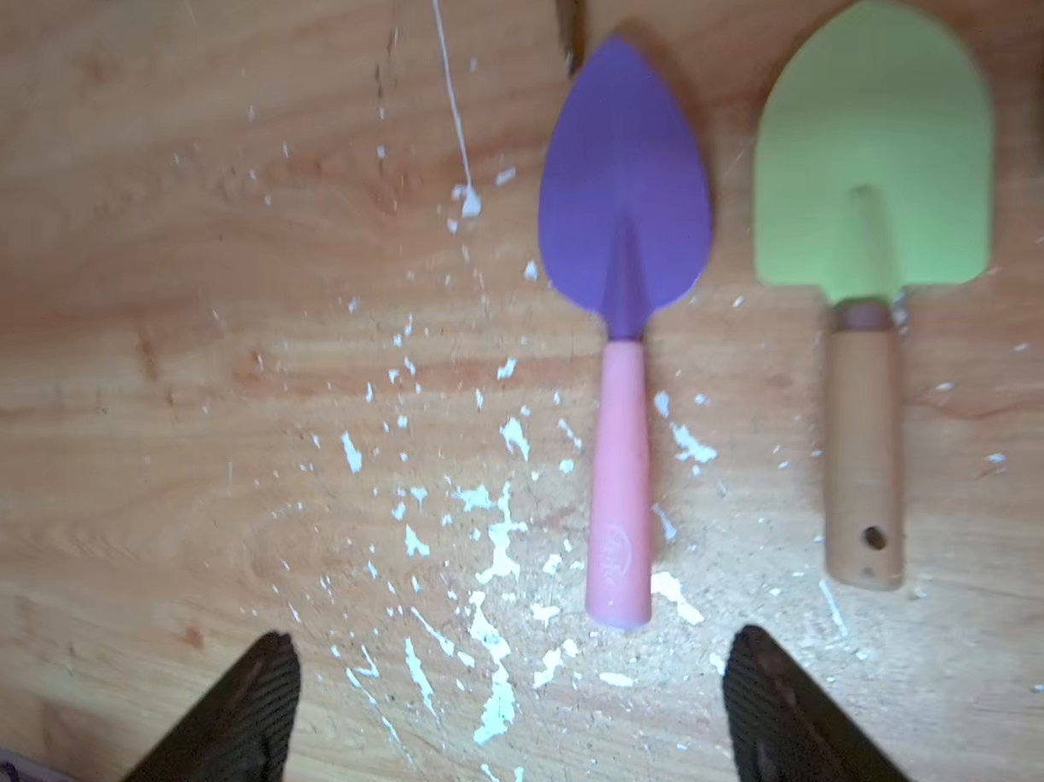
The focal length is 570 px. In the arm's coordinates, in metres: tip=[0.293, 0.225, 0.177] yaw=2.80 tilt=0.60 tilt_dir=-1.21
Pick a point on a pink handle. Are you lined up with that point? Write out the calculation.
Pink handle: at (620, 519)
Spot straight below the gripper: (671, 459)
Error right in the picture ≈ -0.016 m
Error up in the picture ≈ -0.018 m
Picture right, in the arm's axes = (cos(yaw), sin(yaw)) = (cos(2.80), sin(2.80)) = (-0.942, 0.335)
Picture up, in the arm's axes = (-sin(yaw), cos(yaw)) = (-0.335, -0.942)
Move = error right · picture right + error up · picture up = -0.016 · (-0.942, 0.335) + (-0.018) · (-0.335, -0.942) = (0.021, 0.012) m
Goal = tip + move = (0.293, 0.225) + (0.021, 0.012) = (0.314, 0.237) m
Distance to move = √(0.021² + 0.012²) = 0.024 m
Lined up (within 0.02 m)? 0.024 ≥ 0.02, so no
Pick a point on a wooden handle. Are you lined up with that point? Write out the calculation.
Wooden handle: at (864, 536)
Spot straight below the gripper: (671, 459)
Error right in the picture ≈ 0.067 m
Error up in the picture ≈ -0.012 m
Picture right, in the arm's axes = (cos(yaw), sin(yaw)) = (cos(2.80), sin(2.80)) = (-0.942, 0.335)
Picture up, in the arm's axes = (-sin(yaw), cos(yaw)) = (-0.335, -0.942)
Move = error right · picture right + error up · picture up = 0.067 · (-0.942, 0.335) + (-0.012) · (-0.335, -0.942) = (-0.059, 0.034) m
Goal = tip + move = (0.293, 0.225) + (-0.059, 0.034) = (0.234, 0.259) m
Distance to move = √((-0.059)² + 0.034²) = 0.068 m
Lined up (within 0.02 m)? 0.068 ≥ 0.02, so no
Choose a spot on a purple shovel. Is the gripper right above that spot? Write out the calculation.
Purple shovel: at (626, 228)
Spot straight below the gripper: (671, 459)
Error right in the picture ≈ -0.020 m
Error up in the picture ≈ 0.091 m
Picture right, in the arm's axes = (cos(yaw), sin(yaw)) = (cos(2.80), sin(2.80)) = (-0.942, 0.335)
Picture up, in the arm's axes = (-sin(yaw), cos(yaw)) = (-0.335, -0.942)
Move = error right · picture right + error up · picture up = -0.020 · (-0.942, 0.335) + 0.091 · (-0.335, -0.942) = (-0.012, -0.092) m
Goal = tip + move = (0.293, 0.225) + (-0.012, -0.092) = (0.281, 0.133) m
Distance to move = √((-0.012)² + (-0.092)²) = 0.093 m
Lined up (within 0.02 m)? 0.093 ≥ 0.02, so no
